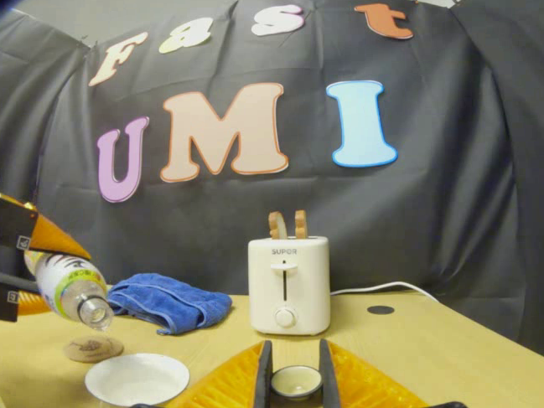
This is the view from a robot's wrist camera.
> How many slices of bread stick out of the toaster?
There are two slices sticking out of it.
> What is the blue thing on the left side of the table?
A crumpled blue towel.
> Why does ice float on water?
Ice floats because it is less dense than liquid water.
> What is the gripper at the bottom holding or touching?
It appears to be holding a small round cup or dish between its fingers.
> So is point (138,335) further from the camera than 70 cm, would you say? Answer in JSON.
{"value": false}
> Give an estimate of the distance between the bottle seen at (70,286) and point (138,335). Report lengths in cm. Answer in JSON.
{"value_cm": 24.2}
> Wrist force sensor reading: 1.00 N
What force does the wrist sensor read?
1.00 N
